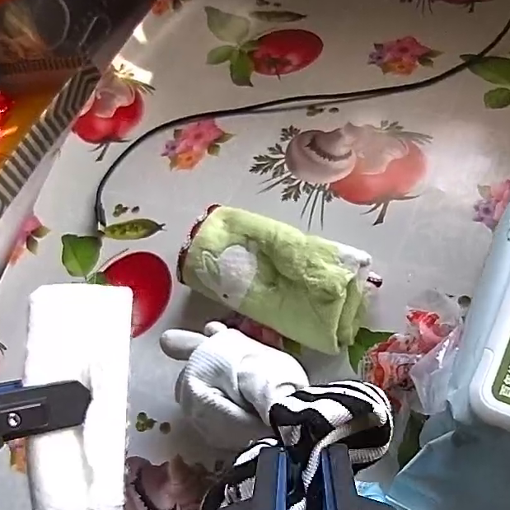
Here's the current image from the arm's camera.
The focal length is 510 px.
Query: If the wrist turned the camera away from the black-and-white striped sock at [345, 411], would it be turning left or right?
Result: Left
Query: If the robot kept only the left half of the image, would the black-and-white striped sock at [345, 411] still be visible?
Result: No
